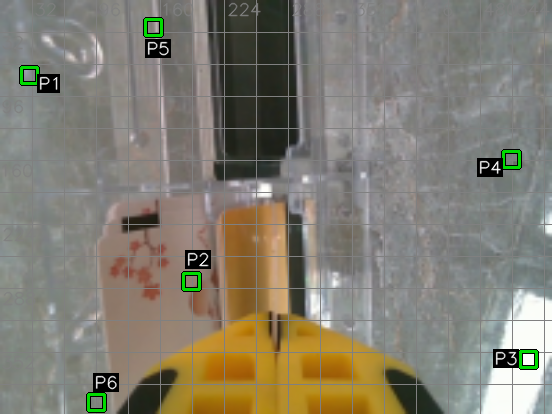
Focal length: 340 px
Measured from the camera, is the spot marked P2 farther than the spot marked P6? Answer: No.
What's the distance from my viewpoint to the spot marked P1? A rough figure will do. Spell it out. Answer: Twenty-two centimetres.
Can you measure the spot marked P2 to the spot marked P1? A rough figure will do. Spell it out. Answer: Twenty centimetres.
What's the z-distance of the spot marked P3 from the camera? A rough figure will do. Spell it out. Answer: Seventeen centimetres.
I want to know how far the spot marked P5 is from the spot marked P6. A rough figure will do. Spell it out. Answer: Twenty-five centimetres.
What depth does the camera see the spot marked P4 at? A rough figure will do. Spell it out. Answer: Sixteen centimetres.
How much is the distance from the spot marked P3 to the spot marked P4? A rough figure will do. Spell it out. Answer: Ten centimetres.
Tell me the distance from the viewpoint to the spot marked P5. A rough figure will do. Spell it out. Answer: Nineteen centimetres.
